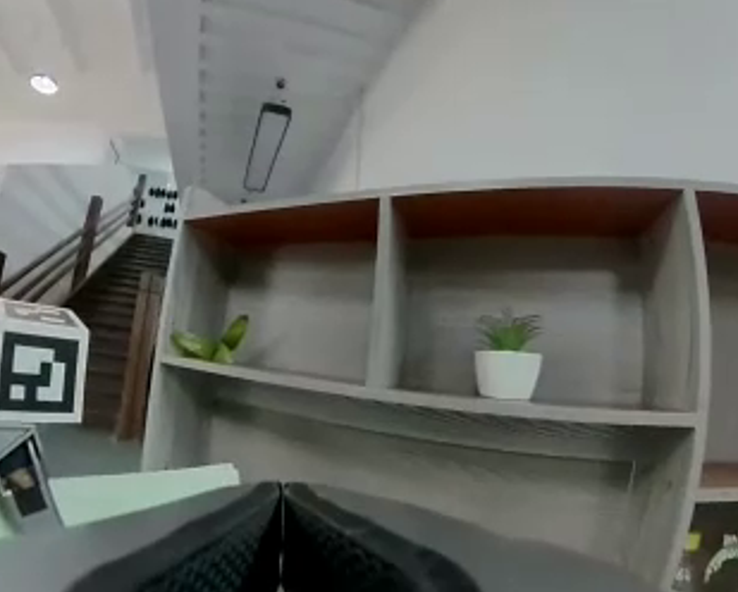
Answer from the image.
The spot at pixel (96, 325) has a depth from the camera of 303 cm.
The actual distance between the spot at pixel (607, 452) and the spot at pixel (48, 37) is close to 491 cm.
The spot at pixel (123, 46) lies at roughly 274 cm from the camera.
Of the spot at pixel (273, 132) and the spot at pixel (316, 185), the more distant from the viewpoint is the spot at pixel (316, 185).
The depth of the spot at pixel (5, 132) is 308 cm.
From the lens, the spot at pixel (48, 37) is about 231 cm away.
